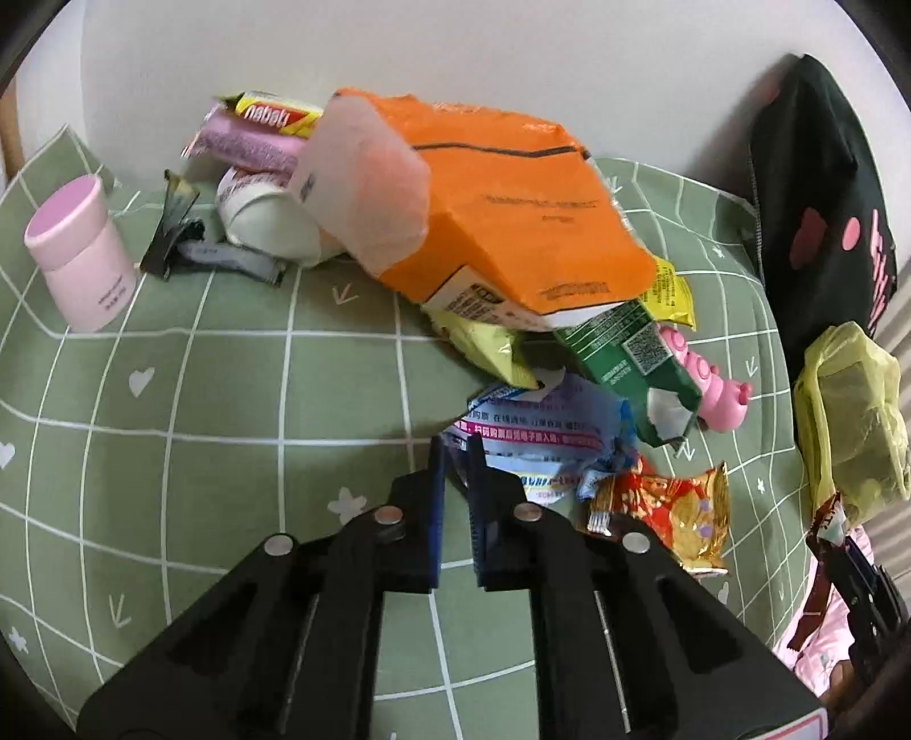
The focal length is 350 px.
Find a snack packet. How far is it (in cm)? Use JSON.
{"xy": [488, 345], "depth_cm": 14.2}
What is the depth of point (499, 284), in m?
0.08
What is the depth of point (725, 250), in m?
0.22
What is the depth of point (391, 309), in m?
0.16
